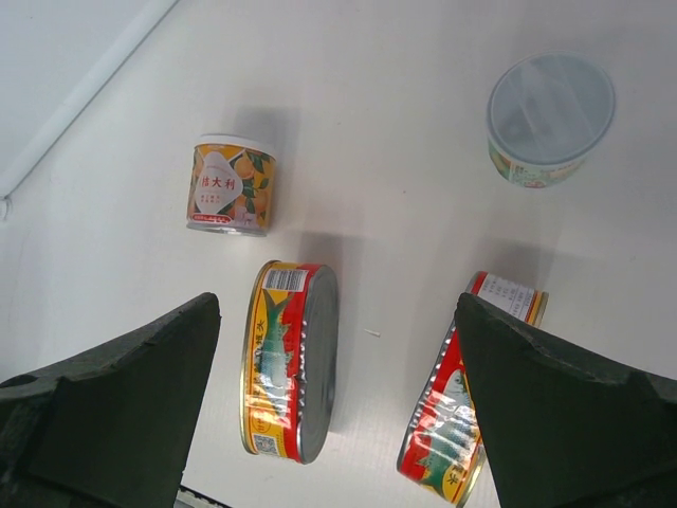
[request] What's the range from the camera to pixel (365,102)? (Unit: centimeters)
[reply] Approximately 34.5 centimeters.
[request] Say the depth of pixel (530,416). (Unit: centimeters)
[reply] Approximately 8.9 centimeters.
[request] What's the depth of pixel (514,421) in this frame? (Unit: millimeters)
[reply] Approximately 98 millimeters.
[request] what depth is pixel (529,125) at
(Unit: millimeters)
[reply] Approximately 237 millimeters.
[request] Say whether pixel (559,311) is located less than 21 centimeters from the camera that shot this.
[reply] No.
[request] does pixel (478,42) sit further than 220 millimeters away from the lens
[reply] Yes.
